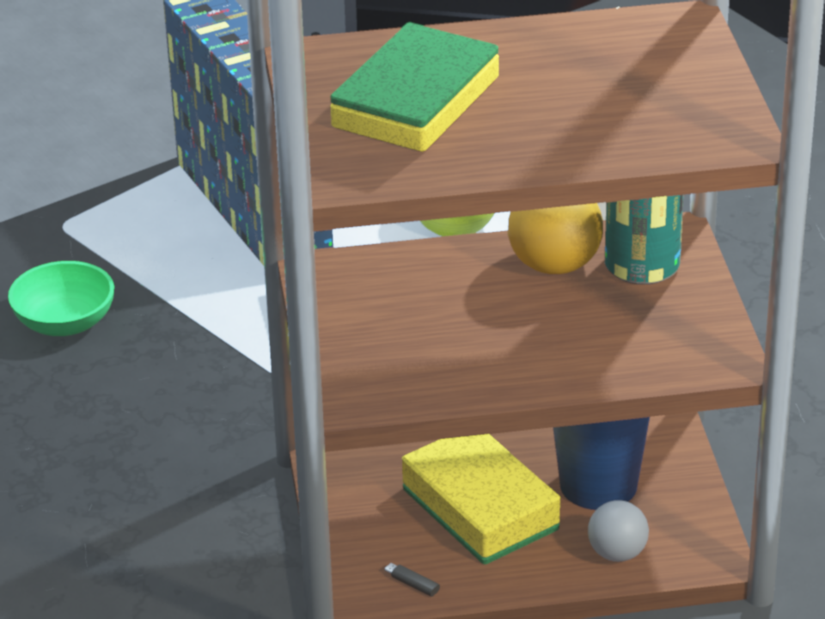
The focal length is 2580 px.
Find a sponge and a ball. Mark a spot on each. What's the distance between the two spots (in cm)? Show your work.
Sponge: pixel (414, 86), depth ≈ 164.1 cm
Ball: pixel (618, 530), depth ≈ 180.3 cm
Offset in the image plane ≈ 32.9 cm
Depth offset = 180.3 - 164.1 = 16.2 cm
Total distance = sqrt(offset in the image plane^2 + depth offset^2) = sqrt(32.9^2 + 16.2^2) = 36.7 cm
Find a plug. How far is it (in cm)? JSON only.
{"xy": [413, 579], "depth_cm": 180.9}
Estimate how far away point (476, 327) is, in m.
1.766
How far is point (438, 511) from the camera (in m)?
1.860
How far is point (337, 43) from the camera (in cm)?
173.4
